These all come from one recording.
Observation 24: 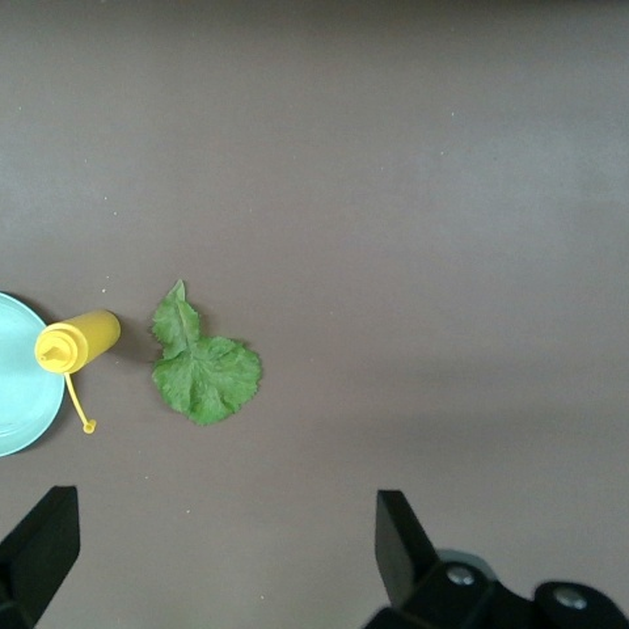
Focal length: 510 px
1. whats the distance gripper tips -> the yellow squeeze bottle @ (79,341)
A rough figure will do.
33 cm.
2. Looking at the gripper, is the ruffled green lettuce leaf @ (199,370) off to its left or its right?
Left.
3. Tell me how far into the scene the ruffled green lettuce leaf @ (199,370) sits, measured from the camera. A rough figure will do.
60 cm.
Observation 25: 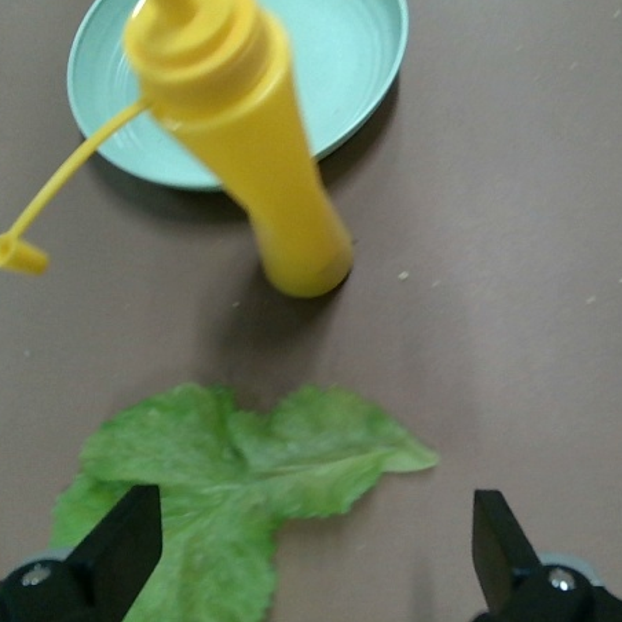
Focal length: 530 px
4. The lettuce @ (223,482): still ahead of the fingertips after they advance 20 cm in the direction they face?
No.
